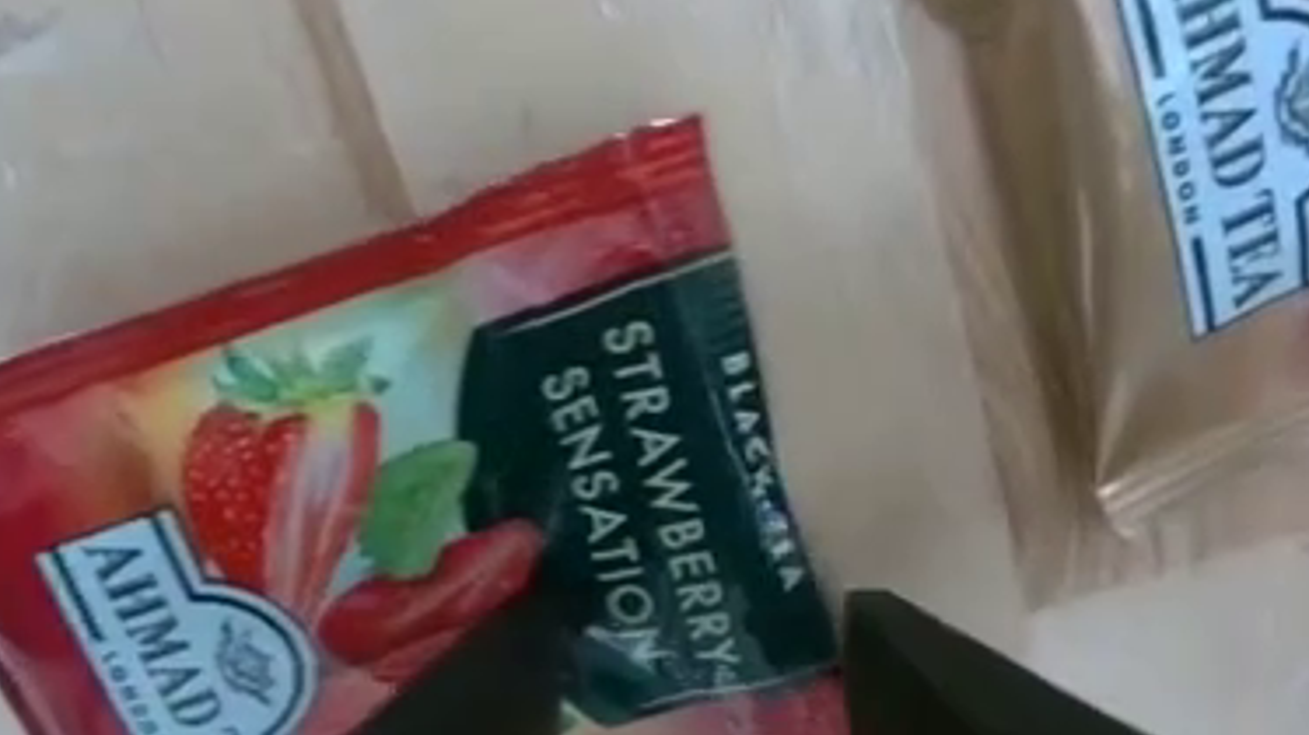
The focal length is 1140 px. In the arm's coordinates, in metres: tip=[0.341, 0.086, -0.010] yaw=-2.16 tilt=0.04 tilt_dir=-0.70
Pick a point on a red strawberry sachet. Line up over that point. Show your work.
Red strawberry sachet: at (348, 530)
Going straight down, the gripper lands at: (705, 625)
Offset right in the image ≈ -0.031 m
Offset up in the image ≈ 0.015 m
Image right, in the arm's axes = (cos(yaw), sin(yaw)) = (cos(-2.16), sin(-2.16)) = (-0.556, -0.831)
Image up, in the arm's axes = (-sin(yaw), cos(yaw)) = (0.831, -0.556)
Move = offset right · image right + offset up · image up = -0.031 · (-0.556, -0.831) + 0.015 · (0.831, -0.556) = (0.030, 0.017) m
Target = tip + move = (0.341, 0.086) + (0.030, 0.017) = (0.371, 0.103) m
Length of the move = √(0.030² + 0.017²) = 0.034 m
Lined up already (within 0.02 m)? 0.034 ≥ 0.02, so no
